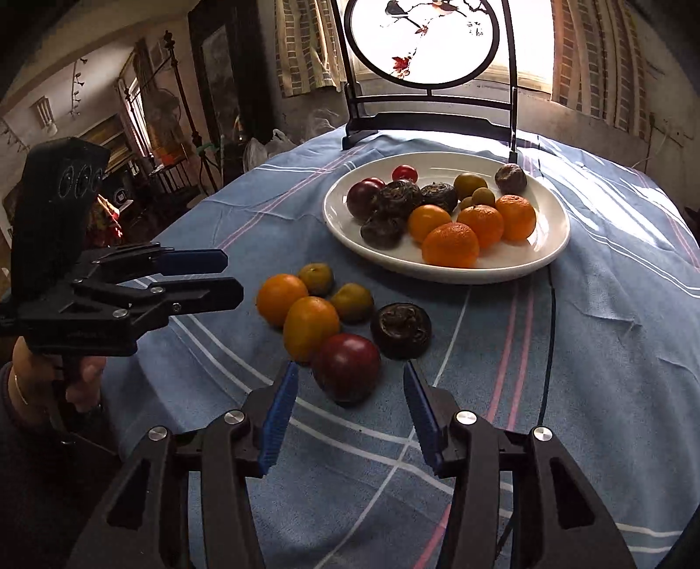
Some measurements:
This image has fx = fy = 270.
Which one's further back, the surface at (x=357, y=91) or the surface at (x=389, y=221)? the surface at (x=357, y=91)
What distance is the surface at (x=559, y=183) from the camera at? 31.3 cm
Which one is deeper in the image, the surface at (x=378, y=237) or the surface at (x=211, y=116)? the surface at (x=211, y=116)
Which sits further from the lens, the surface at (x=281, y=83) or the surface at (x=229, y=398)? the surface at (x=281, y=83)
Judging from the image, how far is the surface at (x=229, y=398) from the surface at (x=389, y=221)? 19.1 cm
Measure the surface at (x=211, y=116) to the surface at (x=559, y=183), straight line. 204.7 cm
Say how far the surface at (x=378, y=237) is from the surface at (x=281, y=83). 124.4 cm
